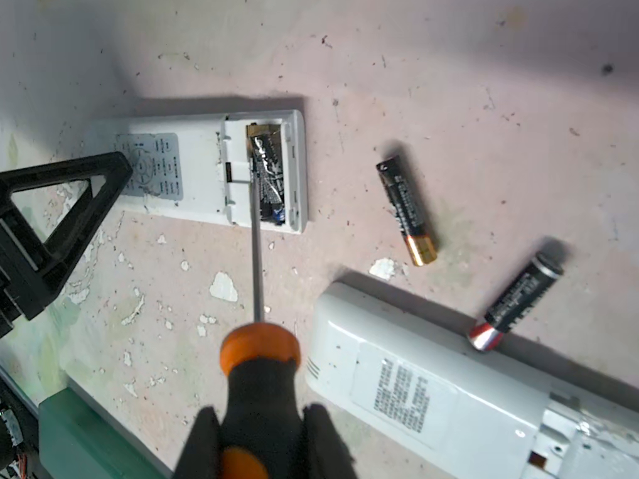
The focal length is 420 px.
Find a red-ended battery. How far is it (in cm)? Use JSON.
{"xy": [518, 294], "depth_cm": 15.6}
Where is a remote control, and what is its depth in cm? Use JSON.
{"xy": [201, 171], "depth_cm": 23.3}
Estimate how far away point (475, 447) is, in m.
0.166
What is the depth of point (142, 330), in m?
0.307
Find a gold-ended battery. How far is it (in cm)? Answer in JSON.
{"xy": [405, 208], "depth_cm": 17.4}
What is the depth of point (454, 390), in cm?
16.7
